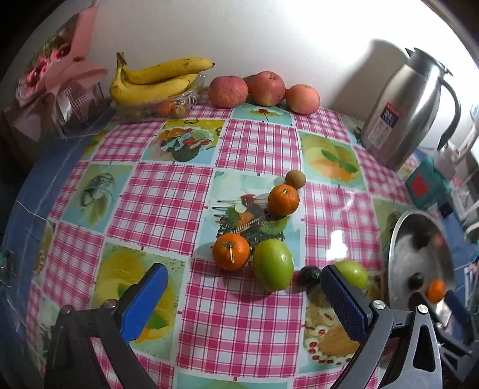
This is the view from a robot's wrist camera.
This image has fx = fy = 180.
Roughly how far is the small brown fruit seen at column 295, row 179 from the orange seen at column 230, row 247 in the actual scene?
(A) 364mm
(B) 123mm
(C) 211mm
(D) 71mm
(B) 123mm
Grasp planning: width of the orange seen at column 230, row 247?
(A) 52mm
(B) 35mm
(B) 35mm
Teleop here, how wide is the green fruit seen at column 273, row 269 so I can set the jaws?
(A) 190mm
(B) 36mm
(C) 109mm
(D) 63mm
(B) 36mm
